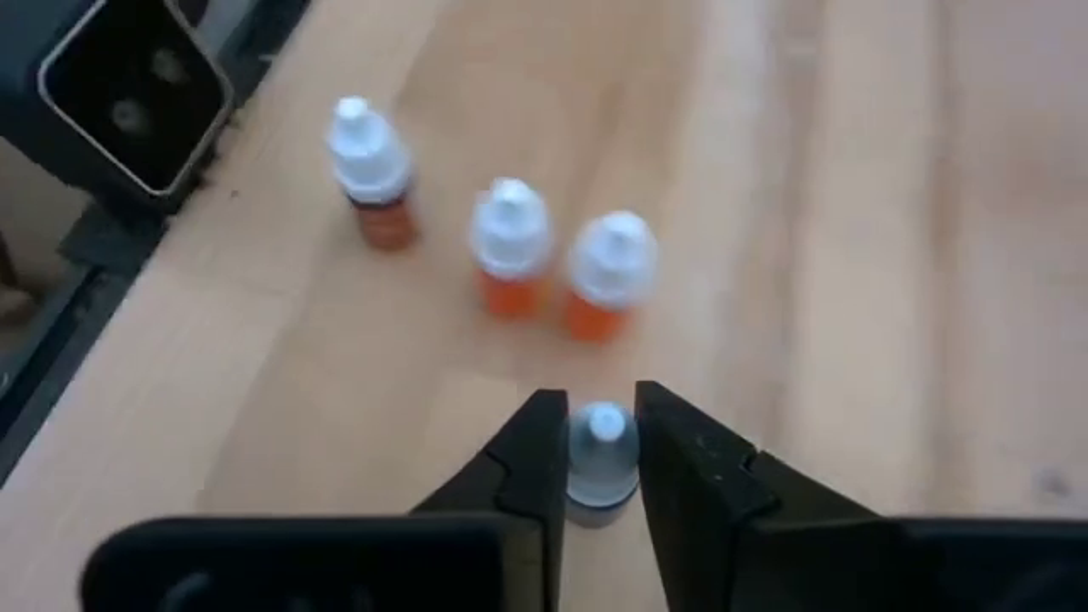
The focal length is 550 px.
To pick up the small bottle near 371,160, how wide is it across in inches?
0.7in.

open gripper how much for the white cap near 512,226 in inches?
0.7in.

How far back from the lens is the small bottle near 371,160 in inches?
5.0in.

